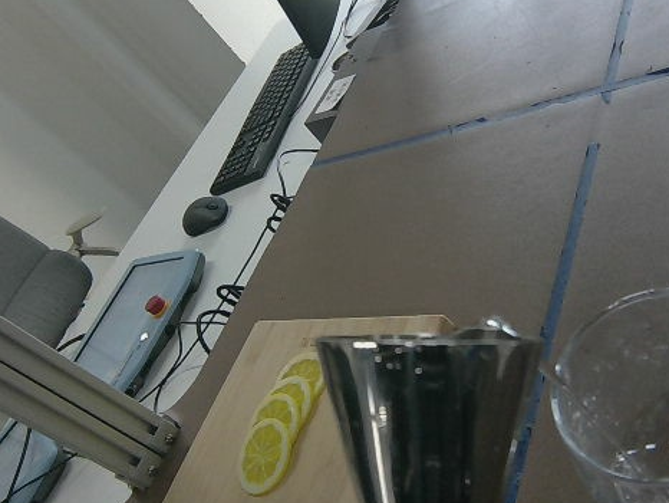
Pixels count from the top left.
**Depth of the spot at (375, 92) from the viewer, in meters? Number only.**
0.897

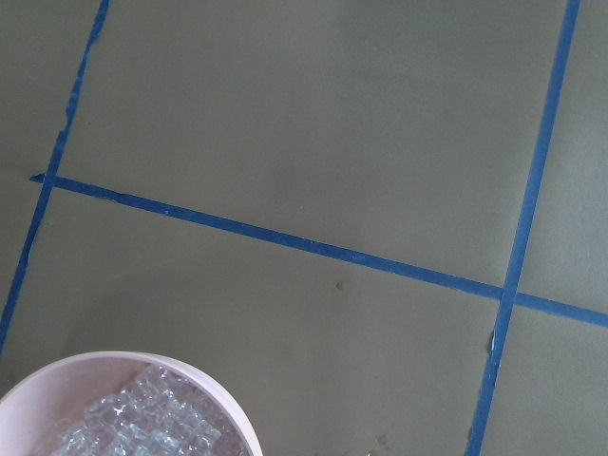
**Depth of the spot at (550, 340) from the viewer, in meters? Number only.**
0.342

